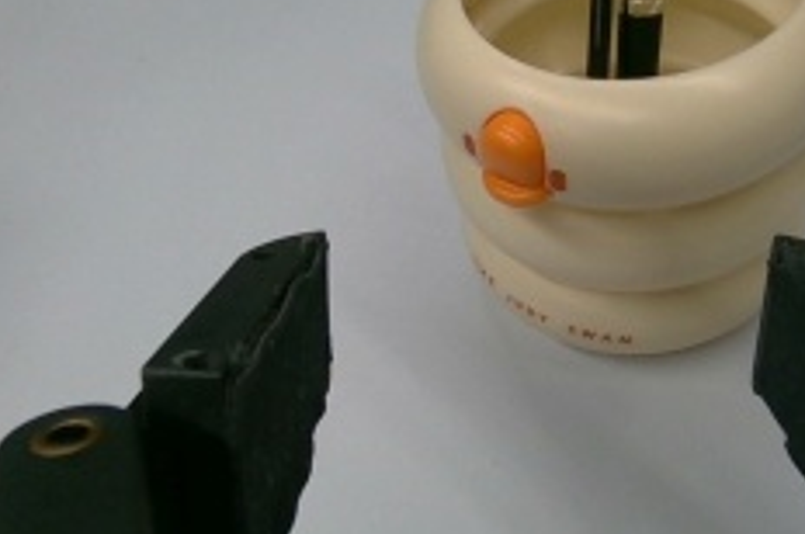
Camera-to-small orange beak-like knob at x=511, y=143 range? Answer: 15.5 cm
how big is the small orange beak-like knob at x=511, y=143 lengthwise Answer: 2.1 cm
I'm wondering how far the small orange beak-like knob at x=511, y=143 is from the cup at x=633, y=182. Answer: 2.6 cm
